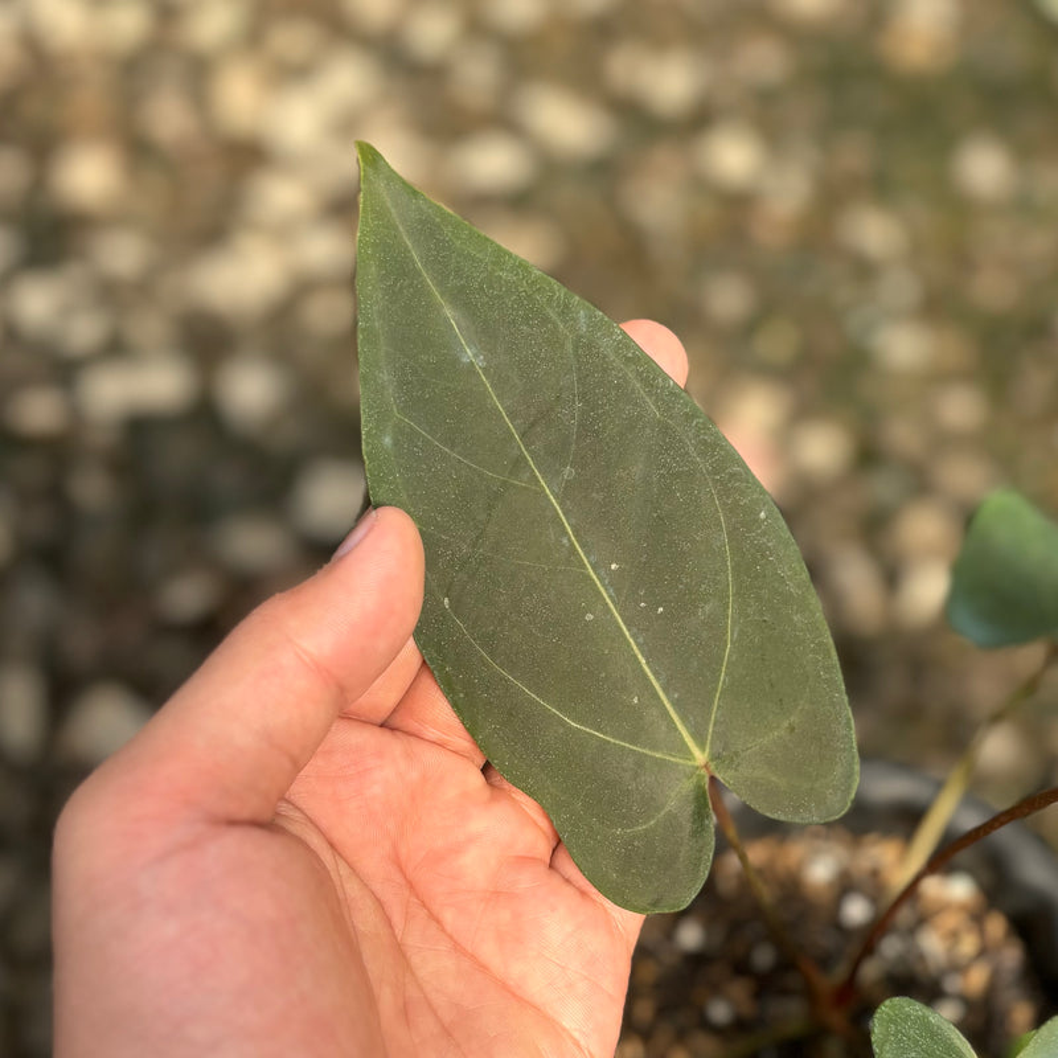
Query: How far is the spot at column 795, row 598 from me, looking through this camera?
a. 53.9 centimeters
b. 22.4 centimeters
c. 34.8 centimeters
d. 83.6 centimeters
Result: c. 34.8 centimeters
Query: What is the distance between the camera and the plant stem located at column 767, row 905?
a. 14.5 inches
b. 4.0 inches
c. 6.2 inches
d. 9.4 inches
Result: a. 14.5 inches
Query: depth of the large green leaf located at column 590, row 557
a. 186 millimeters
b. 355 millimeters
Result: b. 355 millimeters
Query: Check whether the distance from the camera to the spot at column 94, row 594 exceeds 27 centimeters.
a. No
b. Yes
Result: b. Yes
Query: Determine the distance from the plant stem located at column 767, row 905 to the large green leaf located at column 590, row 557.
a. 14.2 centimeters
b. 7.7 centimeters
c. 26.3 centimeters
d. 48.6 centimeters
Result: b. 7.7 centimeters
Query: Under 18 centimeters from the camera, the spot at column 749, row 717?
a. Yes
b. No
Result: b. No
